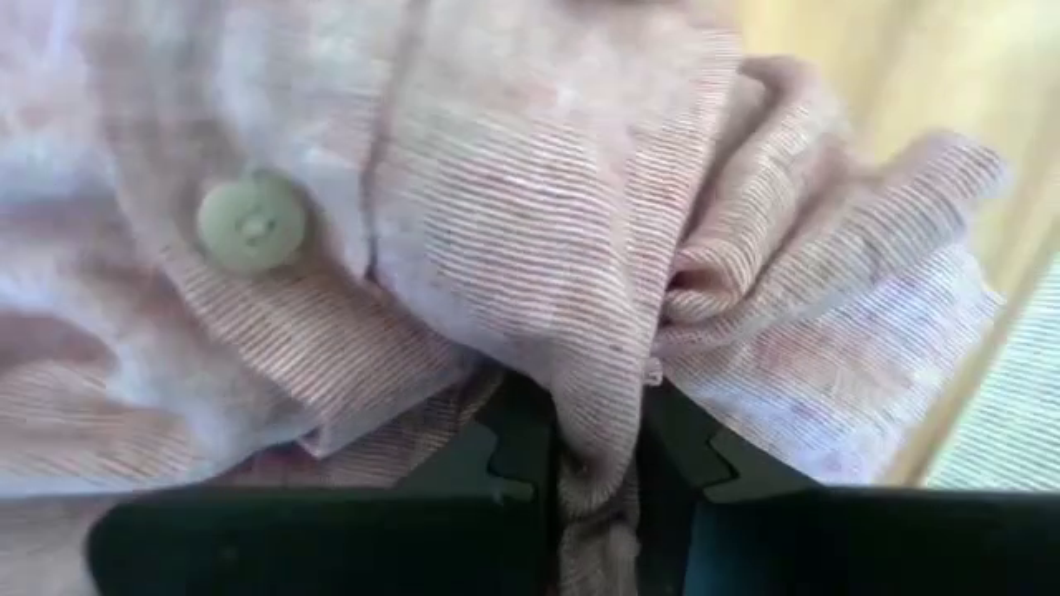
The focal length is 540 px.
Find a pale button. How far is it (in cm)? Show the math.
Position in the image: (254, 219)
Endpoints: (239, 179), (267, 271)
Apparent size = √((267 − 239)² + (271 − 179)²) = 96 px
Physical size ≈ 1.5 cm
Distance from the camera = focal length × physical size ÷ apparent size = 540 × 1.5 ÷ 96 = 8.4 cm
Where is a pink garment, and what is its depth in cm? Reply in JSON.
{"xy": [597, 416], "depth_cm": 8.0}
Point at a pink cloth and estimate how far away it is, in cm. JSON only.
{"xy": [499, 199], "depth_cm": 8.2}
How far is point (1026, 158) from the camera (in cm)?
25.7
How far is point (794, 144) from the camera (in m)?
0.106
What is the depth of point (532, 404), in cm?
8.0
